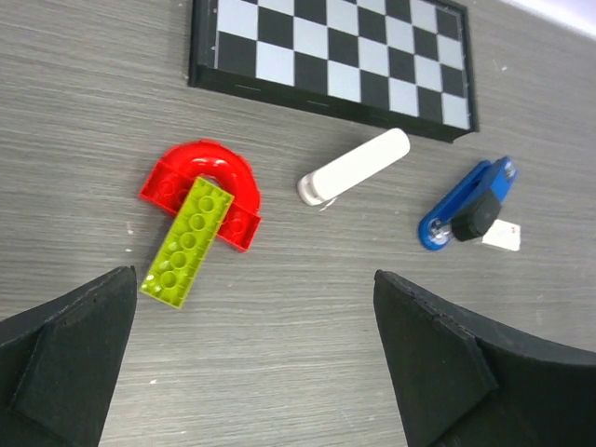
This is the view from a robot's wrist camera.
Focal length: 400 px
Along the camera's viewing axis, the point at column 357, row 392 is 0.375 meters out.
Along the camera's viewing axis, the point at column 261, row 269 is 0.351 meters out.
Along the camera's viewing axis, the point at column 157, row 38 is 0.341 meters out.
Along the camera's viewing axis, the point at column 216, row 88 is 0.353 meters out.
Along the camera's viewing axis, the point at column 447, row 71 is 0.453 meters out.
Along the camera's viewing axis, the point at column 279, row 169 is 0.376 meters out.
